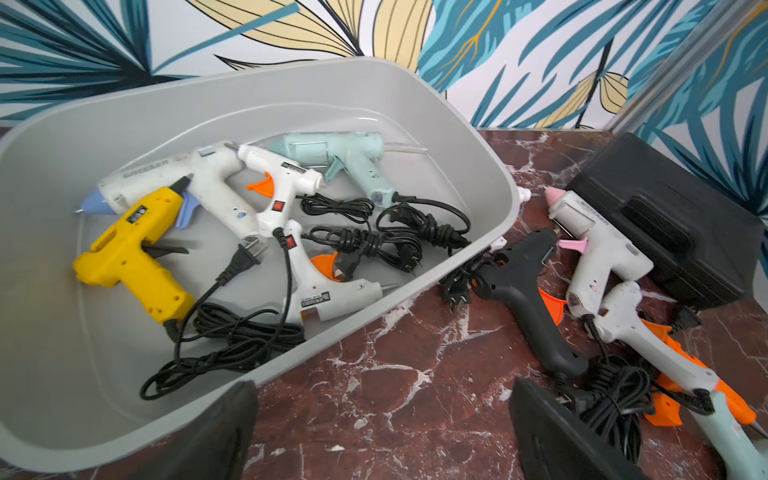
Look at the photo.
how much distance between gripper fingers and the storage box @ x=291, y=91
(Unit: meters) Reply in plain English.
The distance separating the storage box @ x=291, y=91 from the fingertips is 0.396 m.

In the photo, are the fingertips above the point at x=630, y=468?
Yes.

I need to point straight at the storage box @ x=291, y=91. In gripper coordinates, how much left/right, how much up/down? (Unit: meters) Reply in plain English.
To center the storage box @ x=291, y=91 on the tool axis, the gripper moves 0.130 m to the left and 0.090 m up.

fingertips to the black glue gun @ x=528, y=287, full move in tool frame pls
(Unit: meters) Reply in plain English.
The hand-frame displacement from the fingertips to the black glue gun @ x=528, y=287 is 0.170 m to the right, 0.102 m down and 0.195 m forward.

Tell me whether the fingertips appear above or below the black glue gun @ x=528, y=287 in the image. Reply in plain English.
The fingertips appear below the black glue gun @ x=528, y=287 in the image.

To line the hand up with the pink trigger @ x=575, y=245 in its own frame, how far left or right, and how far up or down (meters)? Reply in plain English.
The in-plane displacement from the gripper axis to the pink trigger @ x=575, y=245 amounts to 0.269 m to the right and 0.090 m down.

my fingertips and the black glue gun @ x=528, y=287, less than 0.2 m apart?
No.

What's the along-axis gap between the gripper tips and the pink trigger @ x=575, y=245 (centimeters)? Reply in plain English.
Measured along the approach axis, the fingertips are short of the pink trigger @ x=575, y=245 by 26.9 cm.

